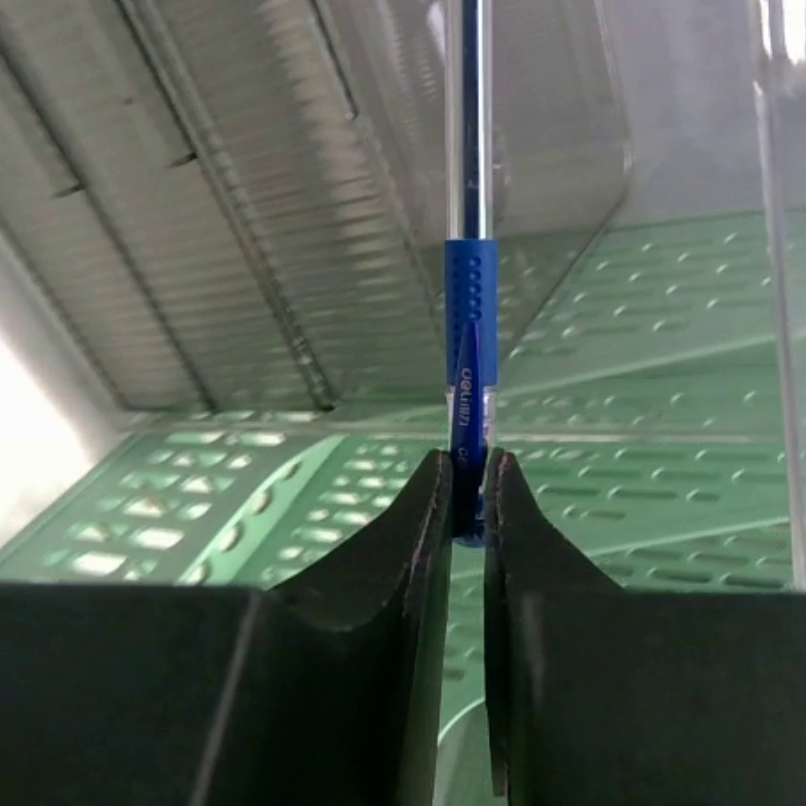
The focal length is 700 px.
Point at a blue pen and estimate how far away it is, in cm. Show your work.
Location: (470, 249)
Edge pixels: (445, 249), (495, 249)
Apparent size = 495 − 445 = 50 px
Actual size ≈ 1.0 cm
Depth = focal length × actual size / apparent size = 700 × 1.0 / 50 = 14.0 cm
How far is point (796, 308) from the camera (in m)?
0.22
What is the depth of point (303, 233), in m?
0.19
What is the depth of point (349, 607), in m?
0.07
